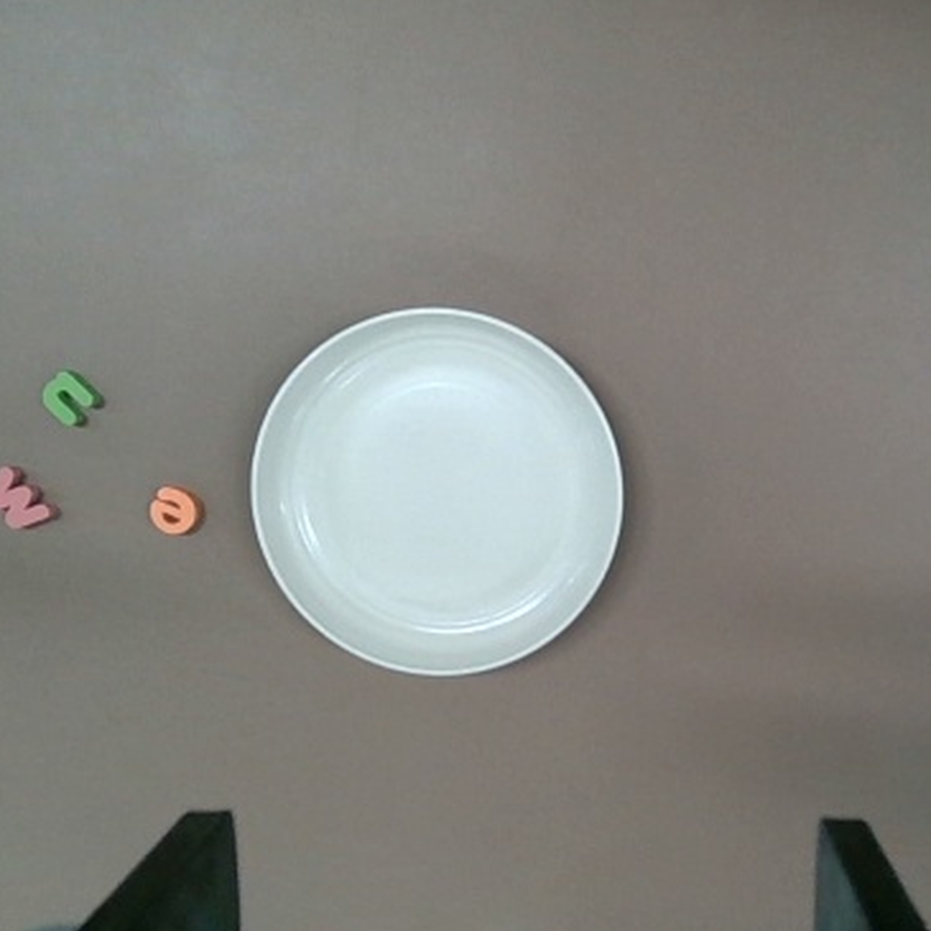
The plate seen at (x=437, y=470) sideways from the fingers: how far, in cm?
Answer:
left 7.5
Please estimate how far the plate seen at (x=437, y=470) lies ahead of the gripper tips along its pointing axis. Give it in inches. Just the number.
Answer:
15.2
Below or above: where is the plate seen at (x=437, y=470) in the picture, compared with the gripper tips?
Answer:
above
